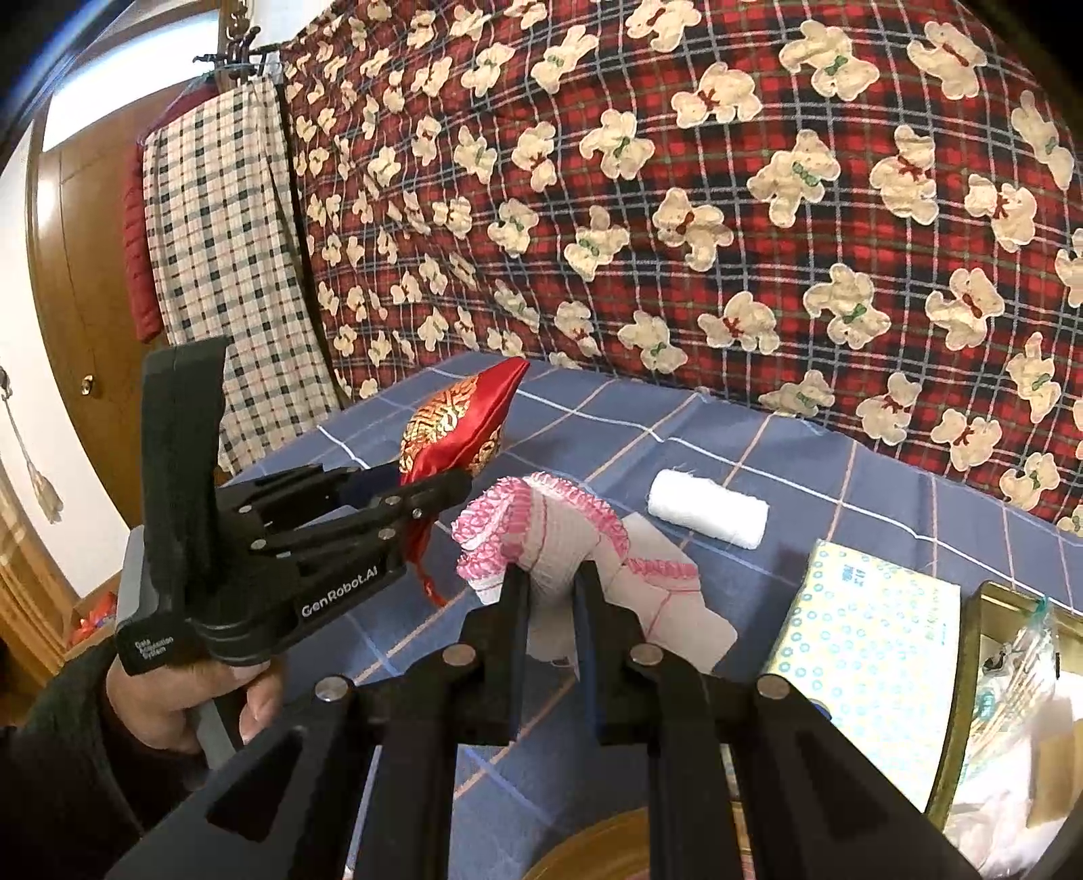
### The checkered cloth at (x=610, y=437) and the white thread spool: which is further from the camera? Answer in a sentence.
For the checkered cloth at (x=610, y=437) versus the white thread spool, the deeper object is the checkered cloth.

